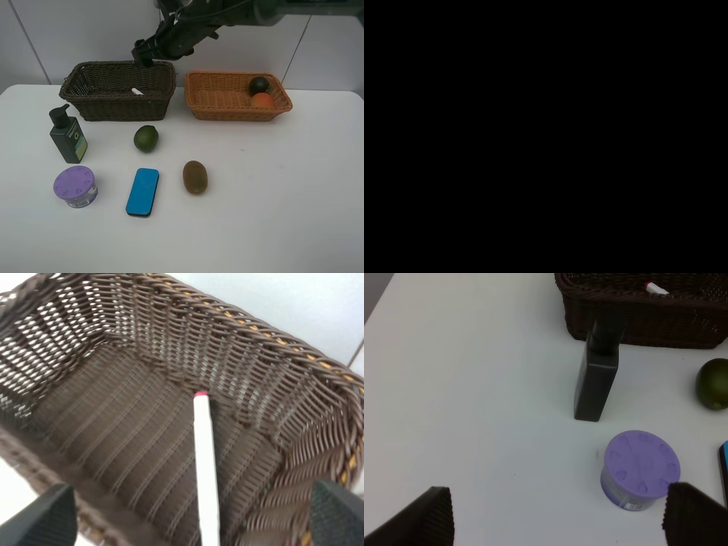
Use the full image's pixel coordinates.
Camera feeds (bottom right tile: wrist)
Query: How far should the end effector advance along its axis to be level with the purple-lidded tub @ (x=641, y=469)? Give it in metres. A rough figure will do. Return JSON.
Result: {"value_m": 0.19}
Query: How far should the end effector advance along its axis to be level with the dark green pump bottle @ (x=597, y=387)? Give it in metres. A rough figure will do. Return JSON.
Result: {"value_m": 0.26}
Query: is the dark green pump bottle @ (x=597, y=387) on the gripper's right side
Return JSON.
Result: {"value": true}
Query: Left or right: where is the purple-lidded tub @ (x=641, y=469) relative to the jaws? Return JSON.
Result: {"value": "right"}
